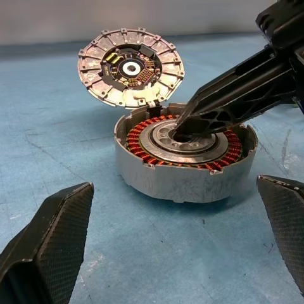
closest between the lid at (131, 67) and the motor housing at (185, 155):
the motor housing
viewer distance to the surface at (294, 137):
230 mm
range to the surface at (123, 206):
156 mm
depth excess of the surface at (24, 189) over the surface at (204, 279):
46 mm
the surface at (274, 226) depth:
94 mm
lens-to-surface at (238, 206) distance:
159 mm
